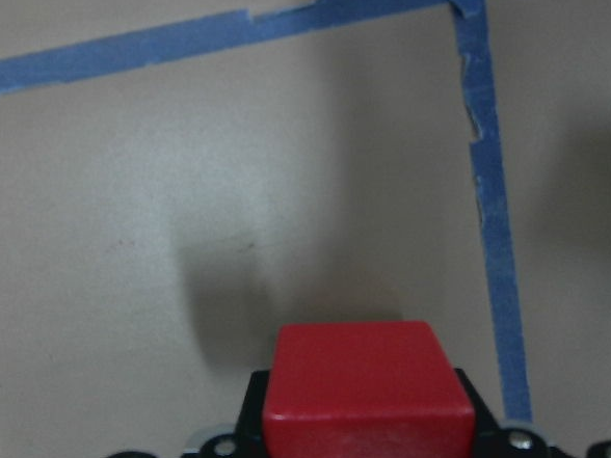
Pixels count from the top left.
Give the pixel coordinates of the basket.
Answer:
This photo doesn't show any basket.
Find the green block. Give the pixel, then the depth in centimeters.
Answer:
I don't see the green block anywhere in the frame.
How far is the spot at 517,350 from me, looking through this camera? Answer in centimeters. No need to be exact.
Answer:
Roughly 17 cm from the viewpoint.
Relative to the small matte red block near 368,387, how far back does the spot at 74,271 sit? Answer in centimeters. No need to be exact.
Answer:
Roughly 4 cm farther from the camera.
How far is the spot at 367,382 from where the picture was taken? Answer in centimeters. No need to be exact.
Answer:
I'd estimate 12 cm.
